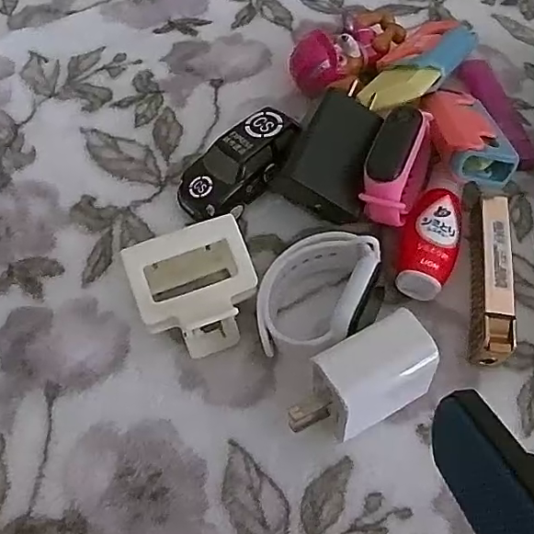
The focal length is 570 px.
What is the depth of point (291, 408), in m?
0.226
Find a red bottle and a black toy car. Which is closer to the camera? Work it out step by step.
Red bottle: at (430, 233), depth ≈ 24.0 cm
Black toy car: at (231, 176), depth ≈ 26.7 cm
Comparison: 24.0 < 26.7
Answer: red bottle
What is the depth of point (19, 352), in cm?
25.0
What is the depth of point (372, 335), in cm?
19.9
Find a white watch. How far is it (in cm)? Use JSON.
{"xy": [318, 258], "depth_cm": 24.9}
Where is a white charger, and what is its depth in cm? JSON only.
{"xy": [379, 370], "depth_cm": 19.0}
